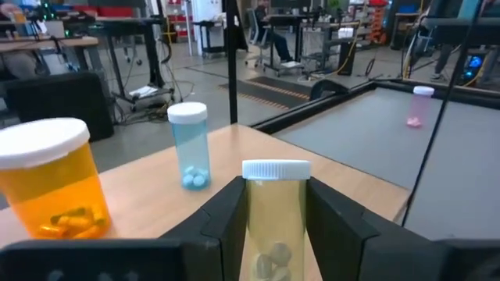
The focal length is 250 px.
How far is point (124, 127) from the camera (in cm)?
250.4
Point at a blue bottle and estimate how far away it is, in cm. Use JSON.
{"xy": [186, 113], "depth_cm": 16.6}
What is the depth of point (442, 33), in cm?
72.1
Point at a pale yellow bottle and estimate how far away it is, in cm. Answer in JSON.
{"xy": [276, 178], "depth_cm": 9.4}
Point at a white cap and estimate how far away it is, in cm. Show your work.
Location: (261, 170)
Opposite edges: (242, 169), (309, 169)
Size in the image = 309 − 242 = 67 px
Real size ≈ 2.6 cm
Depth = focal length × real size ÷ size in the image = 250 × 2.6 ÷ 67 = 9.7 cm
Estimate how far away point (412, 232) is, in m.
0.061
